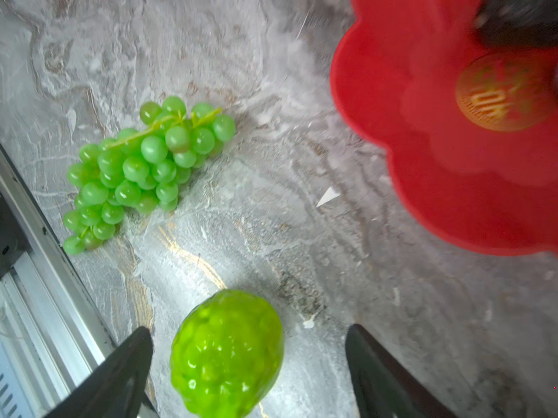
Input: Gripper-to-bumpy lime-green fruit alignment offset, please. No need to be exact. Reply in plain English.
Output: Needs 1 cm left and 4 cm down to point at the bumpy lime-green fruit.
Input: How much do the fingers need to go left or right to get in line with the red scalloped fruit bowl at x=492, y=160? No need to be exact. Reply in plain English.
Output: 17 cm right, approximately.
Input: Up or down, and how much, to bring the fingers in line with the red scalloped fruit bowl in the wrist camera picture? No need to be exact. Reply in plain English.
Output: It's 4 cm up.
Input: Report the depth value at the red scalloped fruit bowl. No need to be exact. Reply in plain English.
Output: Looks like 17 cm.
